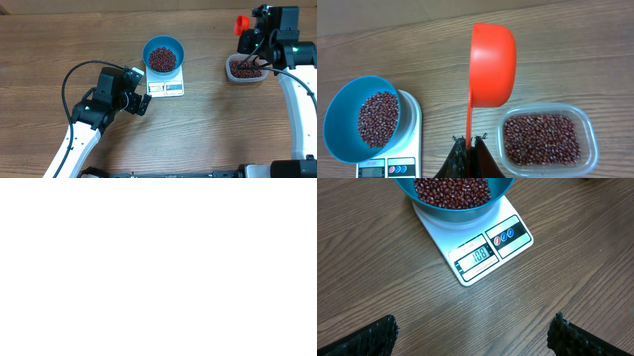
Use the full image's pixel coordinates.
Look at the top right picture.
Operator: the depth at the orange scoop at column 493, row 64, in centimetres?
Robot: Roughly 8.9 centimetres
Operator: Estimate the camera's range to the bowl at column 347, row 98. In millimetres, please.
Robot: Roughly 346 millimetres
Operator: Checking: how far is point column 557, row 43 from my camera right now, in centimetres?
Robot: Roughly 38.8 centimetres
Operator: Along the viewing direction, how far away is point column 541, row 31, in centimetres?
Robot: Roughly 40.4 centimetres
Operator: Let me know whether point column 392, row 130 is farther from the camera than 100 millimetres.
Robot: Yes
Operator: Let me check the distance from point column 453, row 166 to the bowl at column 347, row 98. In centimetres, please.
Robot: Roughly 39.1 centimetres
